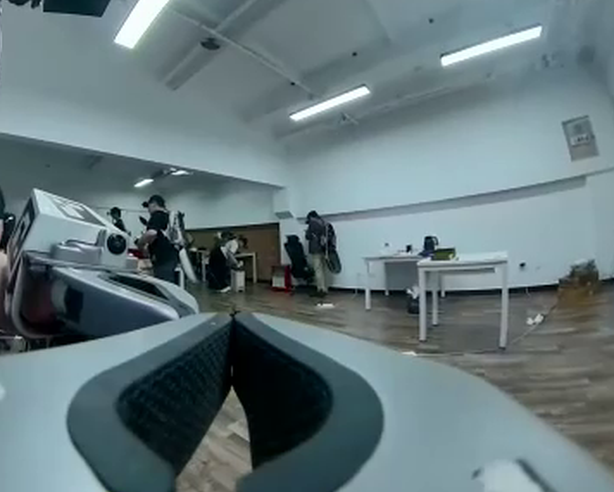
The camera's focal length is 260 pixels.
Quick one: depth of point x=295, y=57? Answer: 301.8 centimetres
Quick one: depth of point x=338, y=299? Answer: 461.9 centimetres
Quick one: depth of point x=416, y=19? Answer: 244.5 centimetres
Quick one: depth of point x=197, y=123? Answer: 351.7 centimetres
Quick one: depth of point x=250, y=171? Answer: 460.4 centimetres
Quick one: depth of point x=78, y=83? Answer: 188.2 centimetres
